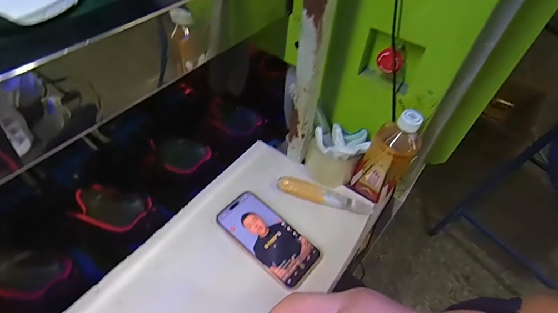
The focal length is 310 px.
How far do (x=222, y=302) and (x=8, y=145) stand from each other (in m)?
0.407

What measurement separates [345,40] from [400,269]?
3.923 ft

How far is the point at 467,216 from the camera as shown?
149.7 centimetres

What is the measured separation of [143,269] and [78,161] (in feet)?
1.221

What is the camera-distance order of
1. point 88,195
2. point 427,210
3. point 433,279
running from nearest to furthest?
point 88,195 < point 433,279 < point 427,210

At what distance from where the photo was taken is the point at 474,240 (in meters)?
1.533

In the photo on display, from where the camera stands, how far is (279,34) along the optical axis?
0.547 metres

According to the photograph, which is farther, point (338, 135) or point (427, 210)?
point (427, 210)

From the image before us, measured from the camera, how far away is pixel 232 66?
0.688 metres

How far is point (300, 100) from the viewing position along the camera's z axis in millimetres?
484

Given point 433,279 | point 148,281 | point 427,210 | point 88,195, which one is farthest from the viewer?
point 427,210

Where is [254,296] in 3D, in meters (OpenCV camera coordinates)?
(-0.036, 0.202, 0.450)

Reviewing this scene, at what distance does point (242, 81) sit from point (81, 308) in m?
0.507

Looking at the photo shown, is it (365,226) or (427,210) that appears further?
(427,210)

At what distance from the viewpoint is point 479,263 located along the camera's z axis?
1.548 m

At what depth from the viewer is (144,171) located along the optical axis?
0.564 metres

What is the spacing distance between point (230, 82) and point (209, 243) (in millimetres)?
378

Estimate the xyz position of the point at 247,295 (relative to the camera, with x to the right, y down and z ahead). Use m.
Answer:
(-0.046, 0.201, 0.451)

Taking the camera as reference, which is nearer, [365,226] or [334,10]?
[334,10]

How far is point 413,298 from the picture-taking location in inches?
51.73

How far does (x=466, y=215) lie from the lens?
5.033 ft

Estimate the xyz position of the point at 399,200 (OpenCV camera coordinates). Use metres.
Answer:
(0.247, 0.089, 0.637)

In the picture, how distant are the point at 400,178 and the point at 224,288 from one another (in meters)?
0.414
